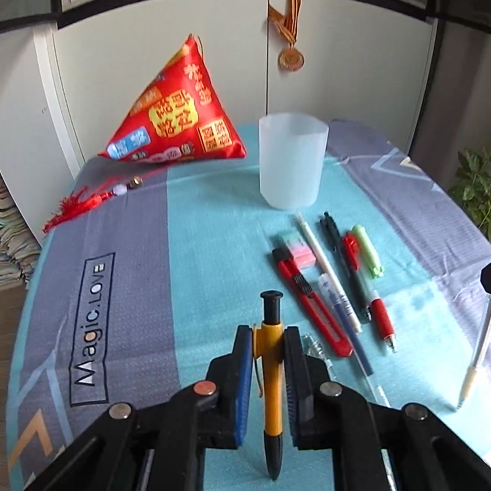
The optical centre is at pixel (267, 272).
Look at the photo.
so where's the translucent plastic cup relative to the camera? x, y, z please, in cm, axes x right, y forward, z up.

(2.2, 25.5, 12.1)

